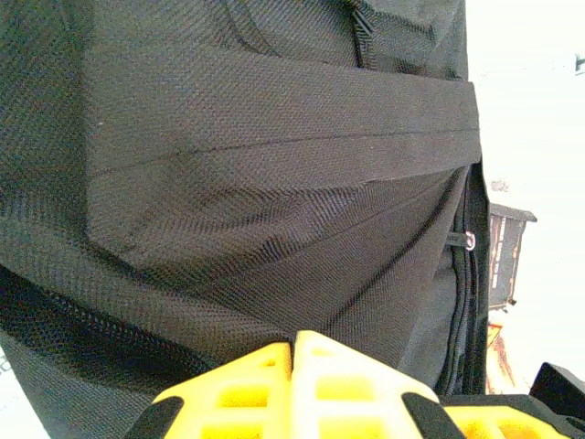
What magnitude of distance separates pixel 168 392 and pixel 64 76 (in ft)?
0.25

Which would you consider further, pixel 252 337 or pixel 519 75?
pixel 519 75

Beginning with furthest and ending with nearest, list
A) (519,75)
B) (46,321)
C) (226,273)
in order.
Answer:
(519,75)
(226,273)
(46,321)

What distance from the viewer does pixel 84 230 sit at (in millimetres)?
86

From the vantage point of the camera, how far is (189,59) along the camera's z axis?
0.300 feet

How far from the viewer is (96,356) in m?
0.09

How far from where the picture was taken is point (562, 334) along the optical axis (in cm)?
55.5

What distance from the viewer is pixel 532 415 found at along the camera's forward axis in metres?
0.11

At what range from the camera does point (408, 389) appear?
64 mm

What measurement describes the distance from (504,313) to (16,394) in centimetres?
50.8

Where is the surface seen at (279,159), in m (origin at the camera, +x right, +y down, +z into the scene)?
(-0.003, -0.018, 0.110)

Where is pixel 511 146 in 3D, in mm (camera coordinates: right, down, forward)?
(293, -97, 468)

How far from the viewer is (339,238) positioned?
140 mm

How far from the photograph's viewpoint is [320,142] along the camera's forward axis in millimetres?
122

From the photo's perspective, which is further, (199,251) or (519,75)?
(519,75)

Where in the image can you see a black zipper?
[468,283]

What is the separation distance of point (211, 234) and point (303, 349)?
3.9cm
